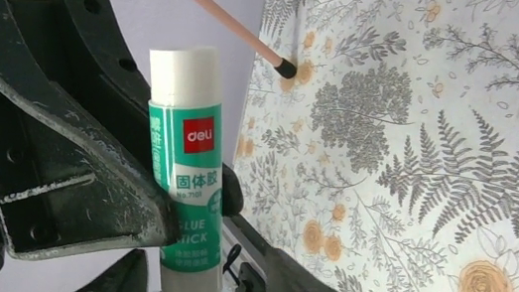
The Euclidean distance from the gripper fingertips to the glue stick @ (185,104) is 6 cm.
